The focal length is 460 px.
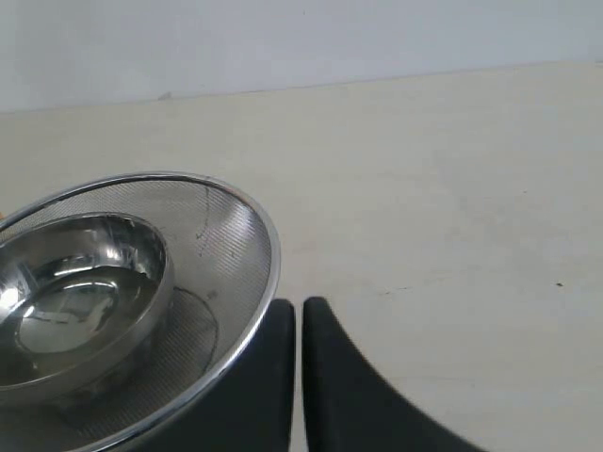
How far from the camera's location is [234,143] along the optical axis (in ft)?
1.961

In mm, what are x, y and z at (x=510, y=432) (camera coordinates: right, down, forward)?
(122, 132, 273)

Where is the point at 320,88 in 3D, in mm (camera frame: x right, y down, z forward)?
(32, -182, 716)

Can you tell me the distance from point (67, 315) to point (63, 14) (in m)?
0.483

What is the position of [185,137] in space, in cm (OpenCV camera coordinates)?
(-15.4, -9.4, 62.6)

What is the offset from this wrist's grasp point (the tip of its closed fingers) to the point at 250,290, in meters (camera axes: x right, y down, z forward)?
(-0.036, 0.030, 0.223)

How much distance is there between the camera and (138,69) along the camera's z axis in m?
0.705

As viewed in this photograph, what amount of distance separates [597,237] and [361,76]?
0.415m

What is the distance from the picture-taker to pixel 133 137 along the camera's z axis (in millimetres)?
637

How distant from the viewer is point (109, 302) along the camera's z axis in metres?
0.366

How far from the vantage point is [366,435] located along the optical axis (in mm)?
62

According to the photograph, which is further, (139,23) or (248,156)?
(139,23)

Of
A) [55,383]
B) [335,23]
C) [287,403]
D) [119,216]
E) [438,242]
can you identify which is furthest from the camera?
[335,23]

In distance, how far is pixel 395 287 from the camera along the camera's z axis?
0.372 m

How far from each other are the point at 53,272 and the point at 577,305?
40.1cm

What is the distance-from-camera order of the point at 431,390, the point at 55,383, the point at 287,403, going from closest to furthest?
the point at 287,403 < the point at 55,383 < the point at 431,390

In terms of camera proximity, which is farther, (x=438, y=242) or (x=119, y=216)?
(x=438, y=242)

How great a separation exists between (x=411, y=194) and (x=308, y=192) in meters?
0.106

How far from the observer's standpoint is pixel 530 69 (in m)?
0.701

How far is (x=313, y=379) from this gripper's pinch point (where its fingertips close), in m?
0.038

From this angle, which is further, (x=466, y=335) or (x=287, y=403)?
(x=466, y=335)

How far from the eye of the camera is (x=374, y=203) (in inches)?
18.32

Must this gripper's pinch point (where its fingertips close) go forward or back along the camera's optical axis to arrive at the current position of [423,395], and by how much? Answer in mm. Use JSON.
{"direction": "forward", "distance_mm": 176}

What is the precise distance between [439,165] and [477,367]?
25.5 cm

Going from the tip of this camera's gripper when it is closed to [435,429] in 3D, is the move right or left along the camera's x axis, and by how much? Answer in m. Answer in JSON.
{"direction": "right", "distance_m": 0.019}

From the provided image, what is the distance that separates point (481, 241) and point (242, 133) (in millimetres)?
341

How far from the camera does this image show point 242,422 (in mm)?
65
